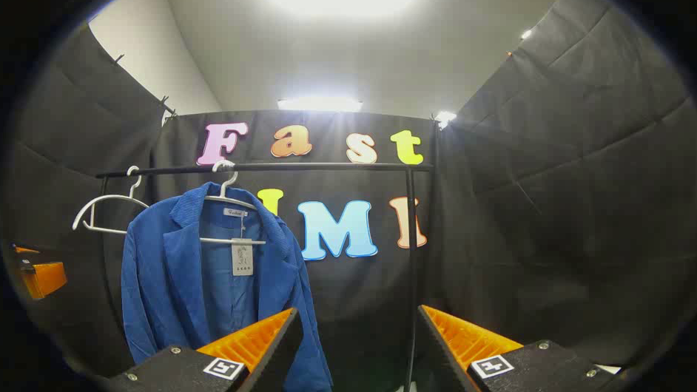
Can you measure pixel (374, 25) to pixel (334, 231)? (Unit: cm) 201
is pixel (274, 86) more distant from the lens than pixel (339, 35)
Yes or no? Yes.
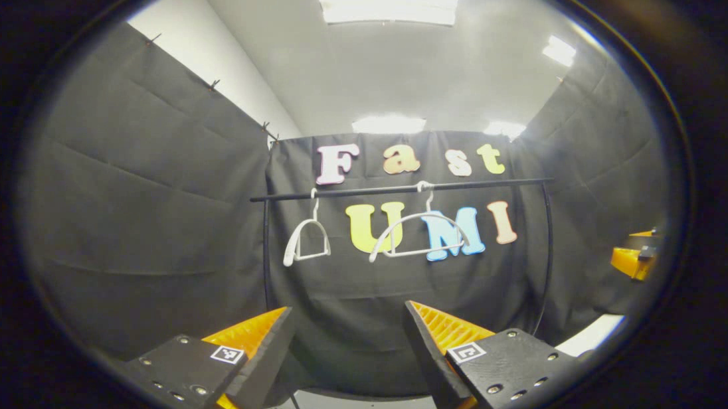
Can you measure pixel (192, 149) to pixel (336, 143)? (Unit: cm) 94
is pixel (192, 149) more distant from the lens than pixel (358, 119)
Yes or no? No.
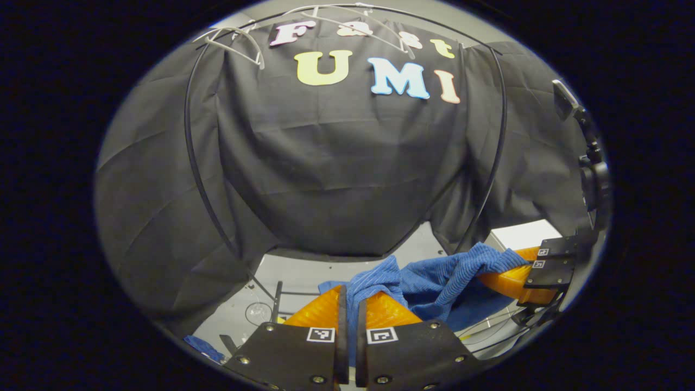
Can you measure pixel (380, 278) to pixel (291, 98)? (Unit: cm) 92
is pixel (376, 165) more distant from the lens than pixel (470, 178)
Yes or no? No.
